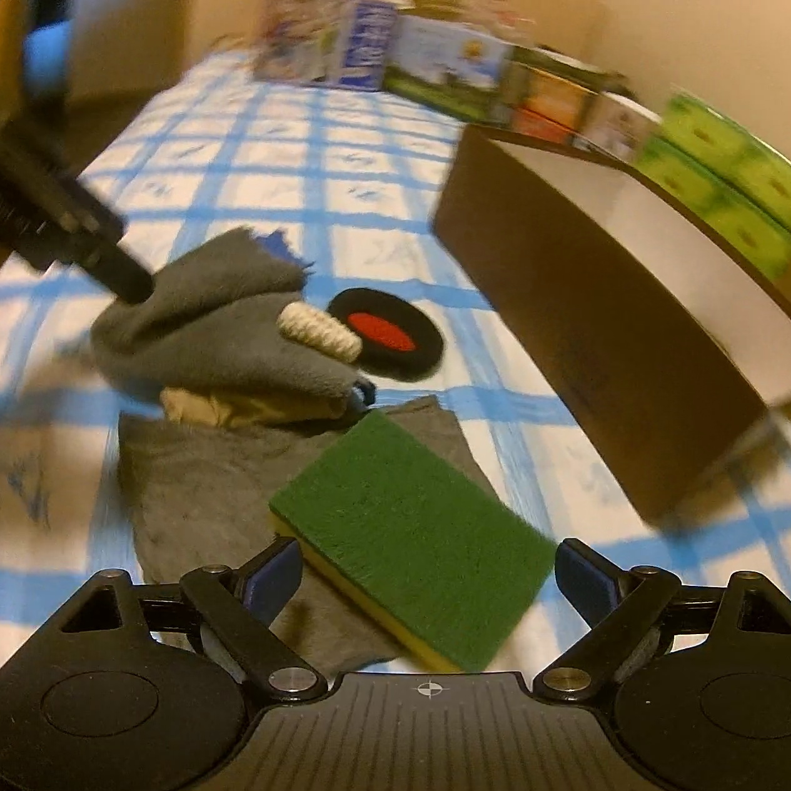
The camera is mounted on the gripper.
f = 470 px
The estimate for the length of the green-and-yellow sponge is 11 centimetres.
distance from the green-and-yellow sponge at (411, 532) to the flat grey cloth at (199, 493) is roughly 11 centimetres
